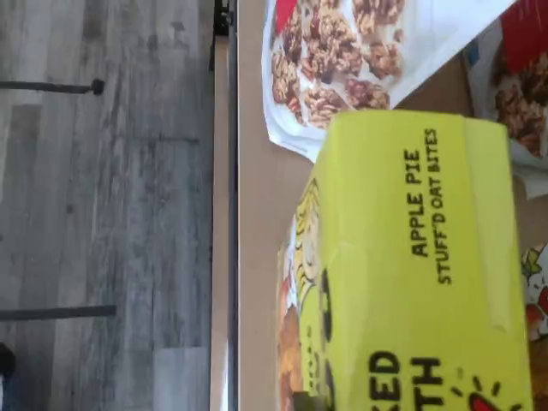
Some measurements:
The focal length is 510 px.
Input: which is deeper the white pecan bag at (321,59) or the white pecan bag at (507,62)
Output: white pecan bag at (507,62)
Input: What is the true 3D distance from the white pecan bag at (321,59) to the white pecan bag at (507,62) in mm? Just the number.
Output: 126
